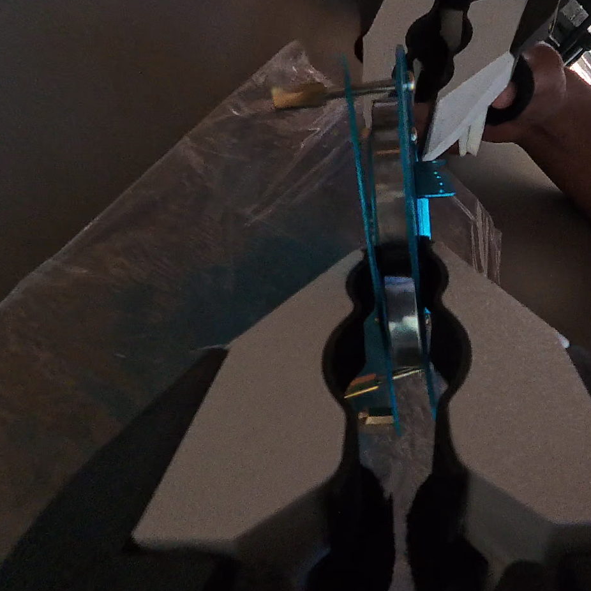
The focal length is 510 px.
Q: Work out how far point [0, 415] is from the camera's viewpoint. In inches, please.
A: Approx. 5.5 in.
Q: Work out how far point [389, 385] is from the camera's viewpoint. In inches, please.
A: Approx. 5.3 in.
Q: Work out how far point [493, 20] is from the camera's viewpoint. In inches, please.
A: Approx. 8.6 in.
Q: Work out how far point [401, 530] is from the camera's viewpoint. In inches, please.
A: Approx. 6.8 in.
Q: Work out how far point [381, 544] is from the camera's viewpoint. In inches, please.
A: Approx. 6.5 in.
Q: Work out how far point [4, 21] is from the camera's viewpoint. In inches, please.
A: Approx. 8.1 in.
